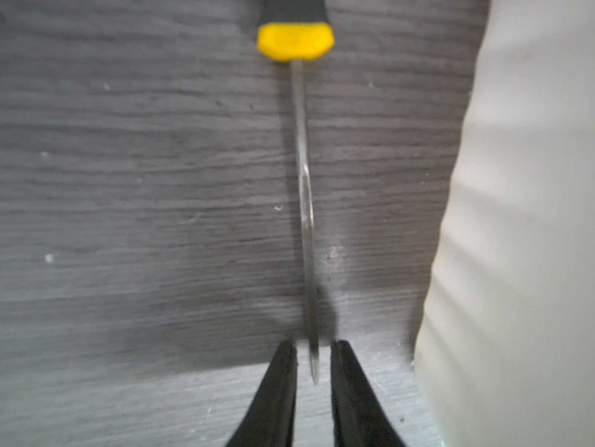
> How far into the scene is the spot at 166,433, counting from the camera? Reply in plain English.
It's roughly 0.103 m from the lens.
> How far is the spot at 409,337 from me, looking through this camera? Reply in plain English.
0.106 m from the camera.
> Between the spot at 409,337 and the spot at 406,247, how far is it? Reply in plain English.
That's roughly 0.042 m.
